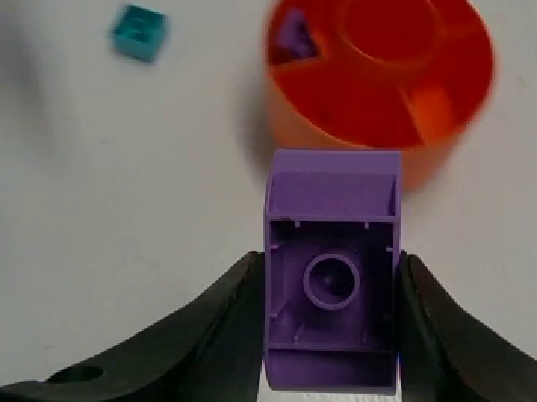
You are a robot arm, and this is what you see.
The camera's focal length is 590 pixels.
[request] Would the small green square brick at [138, 34] go between two walls 50 millimeters apart? (Y/N)
[reply] Y
[request] what depth is the small green square brick at [138, 34] at
Reply in plain English.
[reply] Approximately 437 millimeters.
